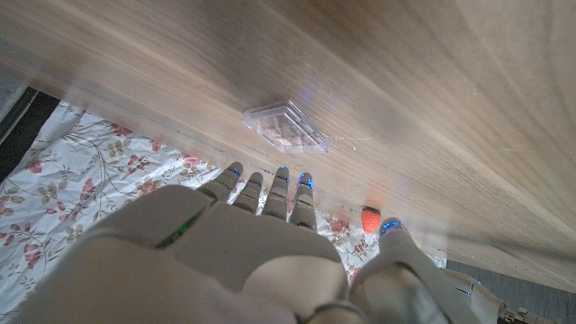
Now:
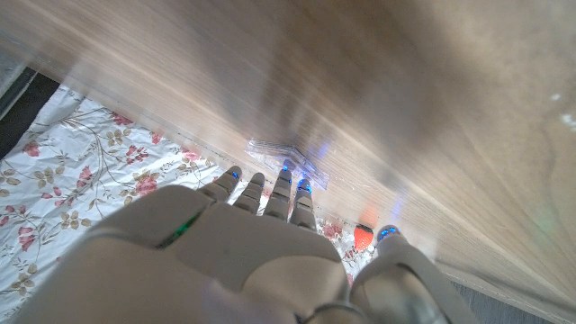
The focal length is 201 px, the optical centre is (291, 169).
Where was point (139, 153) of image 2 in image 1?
[140, 162]
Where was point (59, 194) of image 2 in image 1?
[63, 209]
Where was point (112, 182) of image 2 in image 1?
[115, 192]
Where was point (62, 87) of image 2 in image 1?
[62, 104]
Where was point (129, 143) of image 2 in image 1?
[130, 153]
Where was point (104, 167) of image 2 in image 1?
[107, 179]
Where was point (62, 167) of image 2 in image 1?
[65, 182]
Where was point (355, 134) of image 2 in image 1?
[348, 56]
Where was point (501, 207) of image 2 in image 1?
[507, 116]
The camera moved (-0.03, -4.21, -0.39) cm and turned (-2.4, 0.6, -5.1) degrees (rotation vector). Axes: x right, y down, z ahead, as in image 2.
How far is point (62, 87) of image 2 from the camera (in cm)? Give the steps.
Same point in image 1: (62, 104)
Lens distortion: small, but non-square pixels can throw off triangulation
Depth ≈ 55.9 cm
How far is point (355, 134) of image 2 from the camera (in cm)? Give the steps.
Same point in image 1: (348, 56)
Lens distortion: small, but non-square pixels can throw off triangulation
Depth ≈ 11.6 cm
